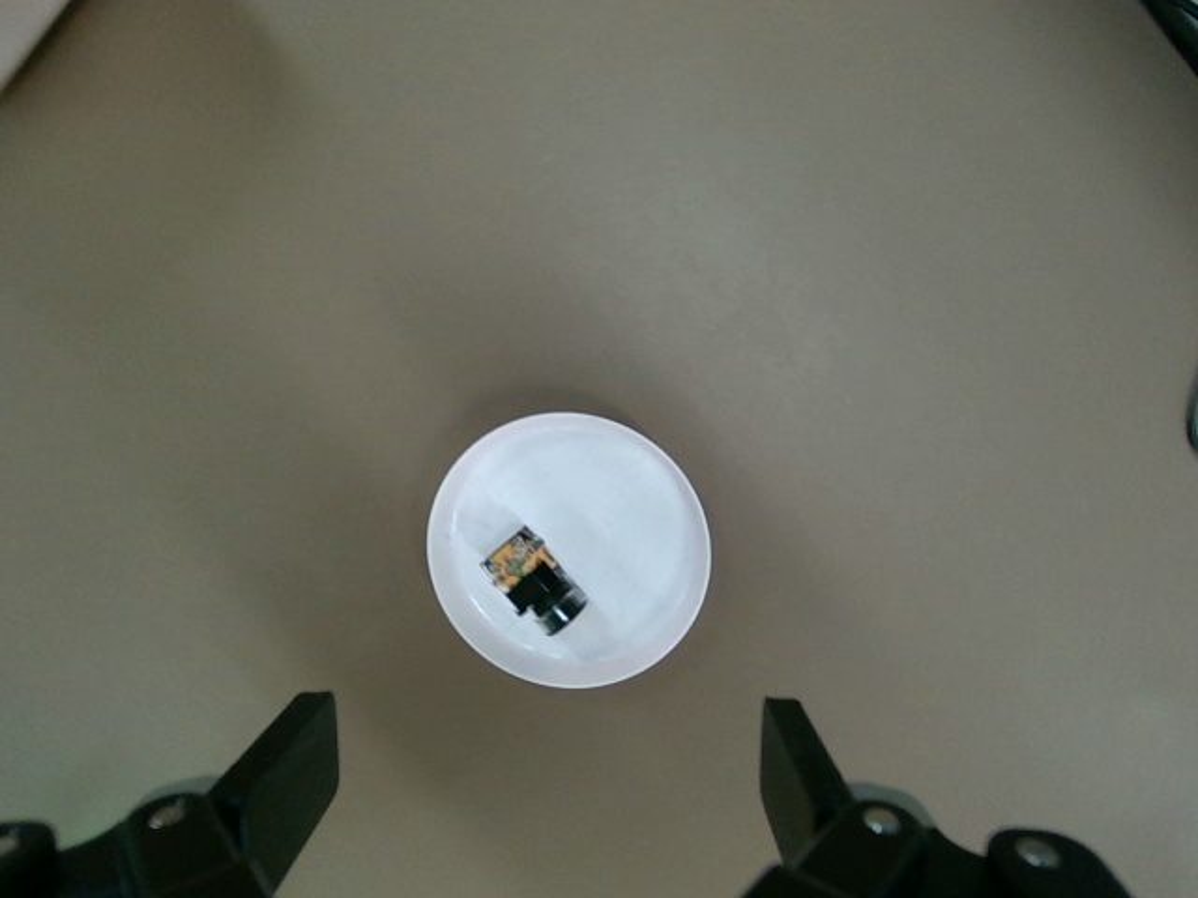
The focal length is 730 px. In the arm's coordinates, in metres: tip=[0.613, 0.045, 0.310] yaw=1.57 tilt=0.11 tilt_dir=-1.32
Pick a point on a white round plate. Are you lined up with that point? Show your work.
White round plate: pixel (596, 491)
Going straight down, the gripper lands at: (635, 476)
Gap right in the image ~ -0.026 m
Gap up in the image ~ -0.011 m
Image right, in the arm's axes = (cos(yaw), sin(yaw)) = (cos(1.57), sin(1.57)) = (0.001, 1.000)
Image up, in the arm's axes = (-sin(yaw), cos(yaw)) = (-1.000, 0.001)
Move = gap right * image right + gap up * image up = -0.026 * (0.001, 1.000) + (-0.011) * (-1.000, 0.001) = (0.011, -0.026) m
Target = tip + move = (0.613, 0.045) + (0.011, -0.026) = (0.624, 0.019) m
Distance to move = sqrt(0.011**2 + (-0.026)**2) = 0.028 m
Lined up (within 0.02 m)? 0.028 >= 0.02, so no
